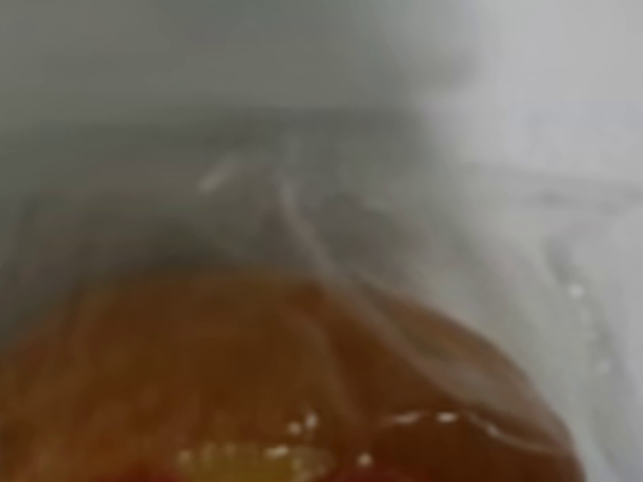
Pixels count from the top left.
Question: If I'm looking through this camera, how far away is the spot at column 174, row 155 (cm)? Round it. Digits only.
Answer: 14

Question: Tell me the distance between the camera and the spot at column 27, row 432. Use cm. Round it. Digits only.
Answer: 12

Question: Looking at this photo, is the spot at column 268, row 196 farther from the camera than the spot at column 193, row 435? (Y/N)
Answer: Y

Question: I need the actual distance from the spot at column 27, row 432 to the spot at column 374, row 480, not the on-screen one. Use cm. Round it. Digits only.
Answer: 3

